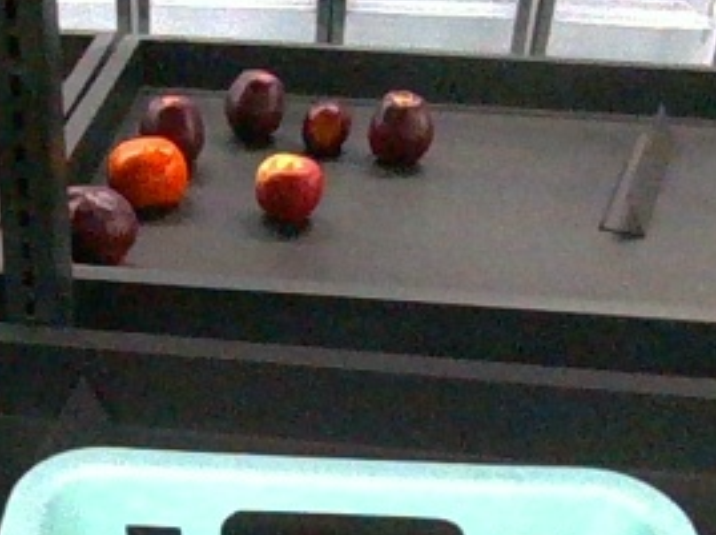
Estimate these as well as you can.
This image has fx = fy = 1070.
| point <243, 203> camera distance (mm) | 1210 |
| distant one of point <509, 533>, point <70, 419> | point <70, 419> |
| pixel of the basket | <81, 509> |
